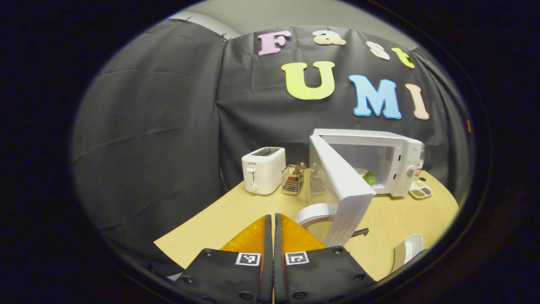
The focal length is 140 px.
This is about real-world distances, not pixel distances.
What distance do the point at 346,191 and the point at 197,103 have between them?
0.928 m

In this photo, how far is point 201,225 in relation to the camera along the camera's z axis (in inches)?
12.68

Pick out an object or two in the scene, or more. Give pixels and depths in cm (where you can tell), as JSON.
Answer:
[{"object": "table", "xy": [236, 211], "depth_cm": 41.5}, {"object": "toaster", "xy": [263, 169], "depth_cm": 49.5}, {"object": "wire rack", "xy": [292, 179]}, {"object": "microwave", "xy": [405, 156]}, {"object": "food", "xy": [370, 177], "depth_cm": 41.6}]

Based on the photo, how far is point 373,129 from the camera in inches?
25.05

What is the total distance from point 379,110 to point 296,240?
35.84 inches

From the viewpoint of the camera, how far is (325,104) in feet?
2.310

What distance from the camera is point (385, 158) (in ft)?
1.232

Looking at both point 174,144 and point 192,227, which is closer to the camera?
point 192,227

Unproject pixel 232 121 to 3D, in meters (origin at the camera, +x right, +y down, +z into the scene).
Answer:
(-0.268, -0.259, 0.890)

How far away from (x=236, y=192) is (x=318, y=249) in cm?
52.8

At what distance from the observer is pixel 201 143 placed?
789 millimetres

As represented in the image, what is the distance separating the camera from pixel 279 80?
2.435 feet

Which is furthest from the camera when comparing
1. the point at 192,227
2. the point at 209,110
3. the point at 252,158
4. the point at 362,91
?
the point at 209,110

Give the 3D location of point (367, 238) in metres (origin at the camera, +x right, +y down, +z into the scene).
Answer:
(0.254, 0.251, 0.215)

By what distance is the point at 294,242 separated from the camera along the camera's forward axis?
85 mm

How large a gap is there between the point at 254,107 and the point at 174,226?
102.6cm

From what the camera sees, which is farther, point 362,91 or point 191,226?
point 362,91

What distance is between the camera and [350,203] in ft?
0.326
